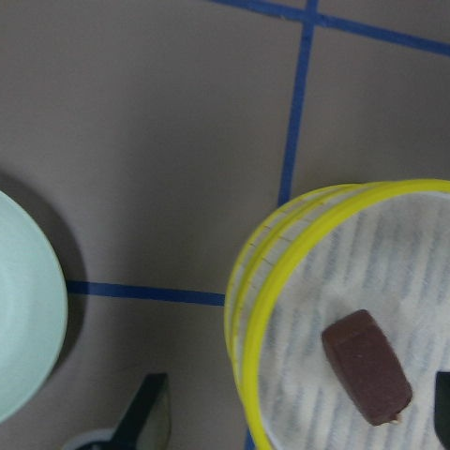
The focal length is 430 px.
Q: Determine the left-right offset of the green plate at pixel 13,281 from the fingertips. Measure in centimetres.
A: left by 20.3
Q: Tell me the along-axis distance from the gripper's tips to the green plate at pixel 13,281. Measure in centimetres. Leave out the unit.
A: 16.9
